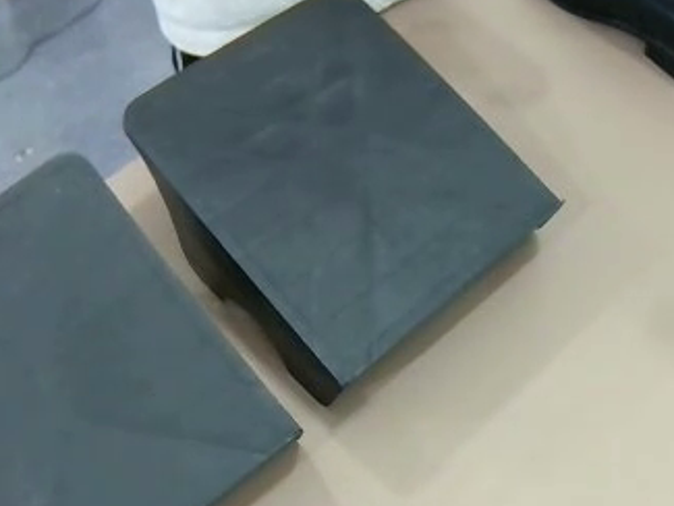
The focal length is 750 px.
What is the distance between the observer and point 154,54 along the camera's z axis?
2.02 m

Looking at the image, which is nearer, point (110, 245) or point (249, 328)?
point (110, 245)

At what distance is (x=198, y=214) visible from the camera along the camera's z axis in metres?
0.49

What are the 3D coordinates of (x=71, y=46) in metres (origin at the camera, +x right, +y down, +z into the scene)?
(-0.780, -0.617, 2.065)

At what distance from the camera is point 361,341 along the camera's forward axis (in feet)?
1.55

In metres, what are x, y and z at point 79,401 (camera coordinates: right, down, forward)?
(-0.159, 0.088, 0.435)

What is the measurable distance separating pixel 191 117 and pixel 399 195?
155 millimetres

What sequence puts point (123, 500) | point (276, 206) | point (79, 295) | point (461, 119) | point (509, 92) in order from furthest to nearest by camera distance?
point (509, 92), point (461, 119), point (276, 206), point (79, 295), point (123, 500)

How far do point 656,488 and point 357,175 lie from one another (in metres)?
0.30

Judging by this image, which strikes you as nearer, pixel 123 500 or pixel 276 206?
pixel 123 500

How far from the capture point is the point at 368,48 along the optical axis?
0.56 meters

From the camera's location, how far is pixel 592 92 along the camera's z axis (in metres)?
0.67

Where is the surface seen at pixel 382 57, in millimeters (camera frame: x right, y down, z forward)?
(33, -149, 555)

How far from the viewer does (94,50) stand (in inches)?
80.68

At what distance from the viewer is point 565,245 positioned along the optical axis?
57.9cm

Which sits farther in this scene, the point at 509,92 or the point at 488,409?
the point at 509,92

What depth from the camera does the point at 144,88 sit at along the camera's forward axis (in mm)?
1948

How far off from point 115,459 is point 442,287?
0.24 m

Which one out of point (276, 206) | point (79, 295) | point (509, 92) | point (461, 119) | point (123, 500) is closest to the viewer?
point (123, 500)

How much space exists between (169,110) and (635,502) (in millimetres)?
424

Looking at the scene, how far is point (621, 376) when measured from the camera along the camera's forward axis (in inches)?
20.32

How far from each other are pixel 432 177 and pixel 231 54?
0.17 meters

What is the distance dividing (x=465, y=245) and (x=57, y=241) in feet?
0.90
